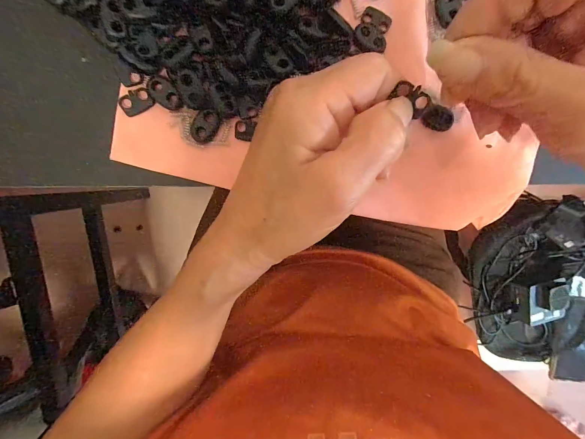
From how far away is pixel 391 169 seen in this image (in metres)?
0.199

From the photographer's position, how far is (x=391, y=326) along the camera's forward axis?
0.918ft

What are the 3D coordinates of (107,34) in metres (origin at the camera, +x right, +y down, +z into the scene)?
(-0.103, -0.102, 0.164)

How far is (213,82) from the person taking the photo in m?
0.171

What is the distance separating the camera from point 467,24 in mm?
116

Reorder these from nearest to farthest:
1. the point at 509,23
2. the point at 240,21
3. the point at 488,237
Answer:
the point at 509,23, the point at 240,21, the point at 488,237

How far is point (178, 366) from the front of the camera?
0.191 metres

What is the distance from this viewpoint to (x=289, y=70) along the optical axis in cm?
17.3

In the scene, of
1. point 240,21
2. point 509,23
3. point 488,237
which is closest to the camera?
point 509,23

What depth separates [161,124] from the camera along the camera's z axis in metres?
0.179

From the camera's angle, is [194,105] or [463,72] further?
[194,105]

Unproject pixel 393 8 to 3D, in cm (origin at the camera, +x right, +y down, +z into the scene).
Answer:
(6.1, -12.9, 18.1)

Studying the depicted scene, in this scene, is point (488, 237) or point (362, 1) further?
point (488, 237)

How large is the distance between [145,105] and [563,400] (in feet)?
5.294

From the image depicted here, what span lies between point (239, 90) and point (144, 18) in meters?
0.061

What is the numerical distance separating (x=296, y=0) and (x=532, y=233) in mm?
535

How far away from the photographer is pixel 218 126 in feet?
0.595

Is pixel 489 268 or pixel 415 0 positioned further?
pixel 489 268

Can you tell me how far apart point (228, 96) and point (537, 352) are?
688 millimetres

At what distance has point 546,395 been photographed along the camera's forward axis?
1.138 m

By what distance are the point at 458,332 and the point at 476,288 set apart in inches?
10.49

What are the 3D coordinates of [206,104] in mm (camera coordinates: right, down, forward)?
(-51, -68, 176)

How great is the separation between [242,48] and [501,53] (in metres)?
0.125
